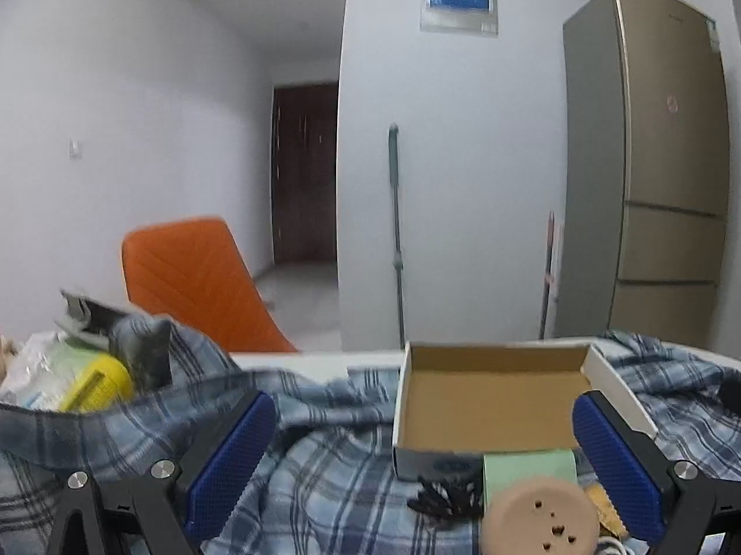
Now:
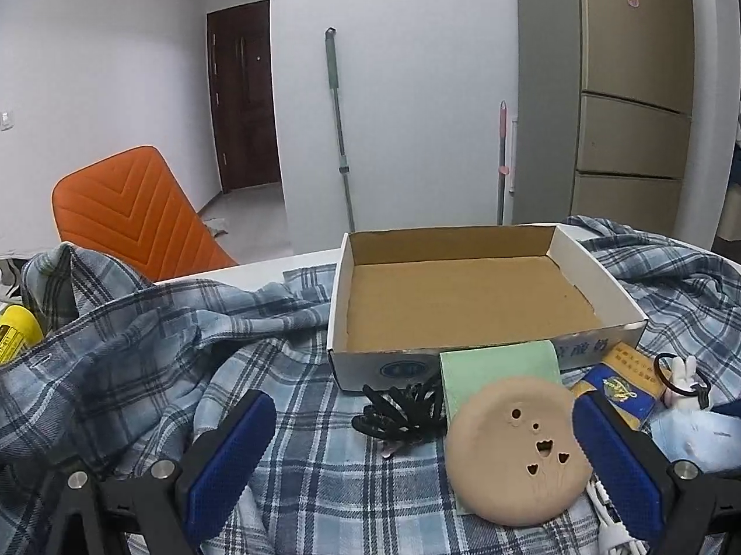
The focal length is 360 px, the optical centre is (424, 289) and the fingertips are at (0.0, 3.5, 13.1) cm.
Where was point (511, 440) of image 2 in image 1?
[532, 523]
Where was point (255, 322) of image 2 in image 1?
[328, 413]
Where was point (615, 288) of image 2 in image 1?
[634, 404]
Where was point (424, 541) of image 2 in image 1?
out of view
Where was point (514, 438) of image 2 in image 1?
[535, 523]
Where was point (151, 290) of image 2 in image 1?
[240, 372]
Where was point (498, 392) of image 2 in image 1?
[526, 487]
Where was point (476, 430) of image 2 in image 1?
[506, 515]
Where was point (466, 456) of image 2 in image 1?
[496, 534]
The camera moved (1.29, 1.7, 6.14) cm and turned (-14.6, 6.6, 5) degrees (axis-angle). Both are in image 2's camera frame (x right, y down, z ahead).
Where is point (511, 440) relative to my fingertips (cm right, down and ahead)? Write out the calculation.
Same point in image 1: (532, 523)
Lens distortion: too large to triangulate
Depth by eye ≈ 16.7 cm
Right of the camera ≈ 4.4 cm
Down from the camera ≈ 7.7 cm
Offset = (right, down, depth) - fingertips = (4.4, 7.7, 16.7) - (0.0, 3.5, 13.1) = (4.4, 4.2, 3.6) cm
Would closing now pinch that exact spot? no
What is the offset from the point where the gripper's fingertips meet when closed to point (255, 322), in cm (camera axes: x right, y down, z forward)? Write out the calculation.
Same point in image 1: (328, 413)
Lens distortion: too large to triangulate
Depth by eye ≈ 25.3 cm
Right of the camera ≈ -13.0 cm
Down from the camera ≈ 2.6 cm
Offset = (right, down, depth) - fingertips = (-13.0, 2.6, 25.3) - (0.0, 3.5, 13.1) = (-13.0, -0.9, 12.2) cm
Would closing now pinch that exact spot? no
